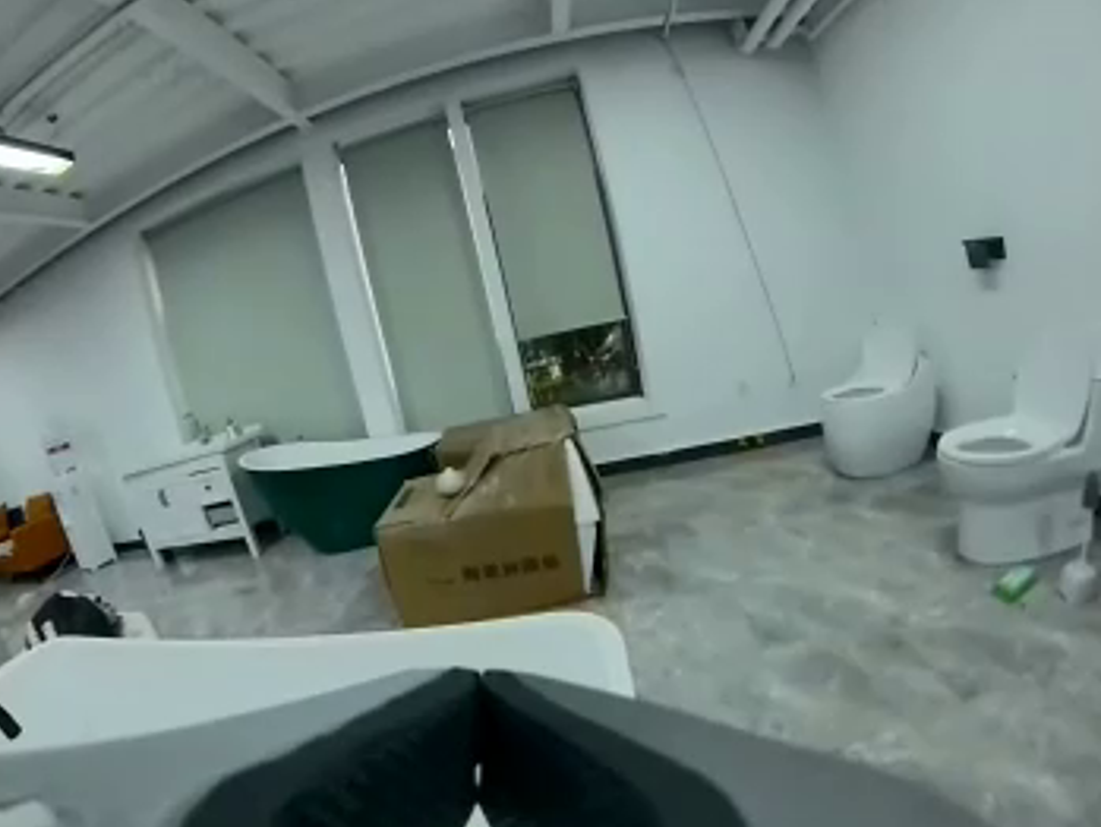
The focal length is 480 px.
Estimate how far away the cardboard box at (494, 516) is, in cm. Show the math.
True size ≈ 79.8 cm
Opposite edges: (378, 534), (596, 502)
Size in pixels = √((596 − 378)² + (534 − 502)²) = 220 px
Depth = focal length × true size / size in pixels = 480 × 79.8 / 220 = 174.1 cm
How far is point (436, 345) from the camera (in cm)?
319.5
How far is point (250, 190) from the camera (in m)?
3.075
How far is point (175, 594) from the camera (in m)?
2.630
